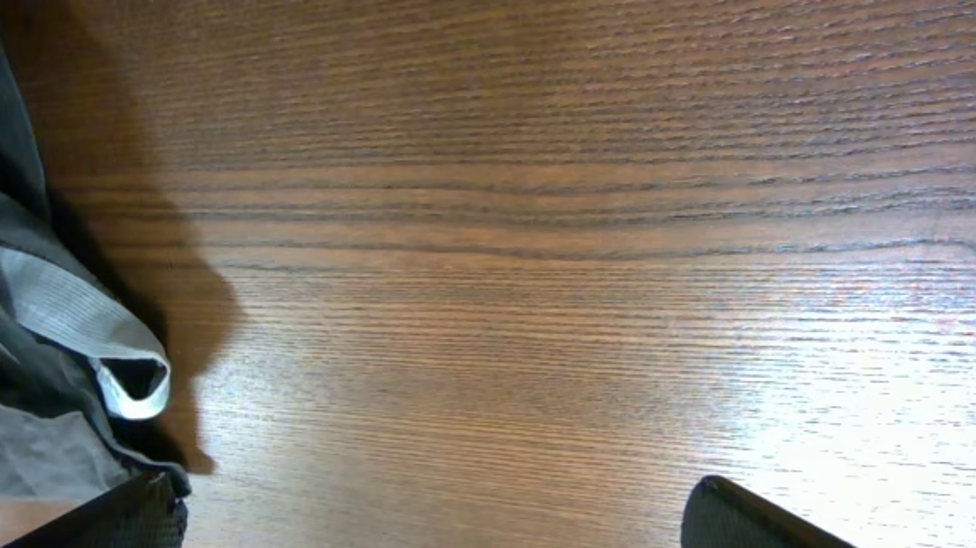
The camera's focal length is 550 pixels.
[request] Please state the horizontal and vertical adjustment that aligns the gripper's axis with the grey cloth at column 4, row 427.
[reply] 0.190 m left; 0.079 m down.
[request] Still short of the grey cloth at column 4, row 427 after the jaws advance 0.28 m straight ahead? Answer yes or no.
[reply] No.
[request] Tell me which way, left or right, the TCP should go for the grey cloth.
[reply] Left.
